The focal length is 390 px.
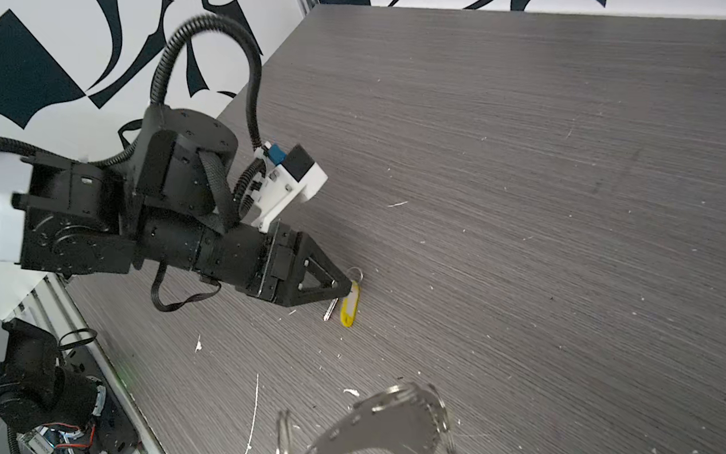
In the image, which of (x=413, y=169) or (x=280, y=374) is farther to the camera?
(x=413, y=169)

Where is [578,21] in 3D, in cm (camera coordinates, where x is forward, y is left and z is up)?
(57.9, -26.5, 24.1)

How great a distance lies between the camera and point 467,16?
0.661 meters

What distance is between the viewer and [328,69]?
695mm

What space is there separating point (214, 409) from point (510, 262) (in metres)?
0.338

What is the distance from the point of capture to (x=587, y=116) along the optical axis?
484mm

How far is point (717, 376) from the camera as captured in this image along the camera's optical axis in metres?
0.318

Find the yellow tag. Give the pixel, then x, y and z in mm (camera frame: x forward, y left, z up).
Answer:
[351, 305], at (413, 16, -80)

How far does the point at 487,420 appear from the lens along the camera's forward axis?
0.329 m

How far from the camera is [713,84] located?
0.466 metres

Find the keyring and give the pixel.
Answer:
(391,429)

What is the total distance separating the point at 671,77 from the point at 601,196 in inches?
6.30

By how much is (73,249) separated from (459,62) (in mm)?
542

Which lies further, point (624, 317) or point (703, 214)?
point (703, 214)

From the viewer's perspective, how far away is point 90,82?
0.585 meters

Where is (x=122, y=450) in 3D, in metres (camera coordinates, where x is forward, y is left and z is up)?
(0.371, 0.268, -0.235)

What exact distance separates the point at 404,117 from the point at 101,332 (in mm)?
519

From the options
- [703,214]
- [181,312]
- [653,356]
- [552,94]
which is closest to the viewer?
[653,356]

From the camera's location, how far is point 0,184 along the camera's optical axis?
21.8 cm
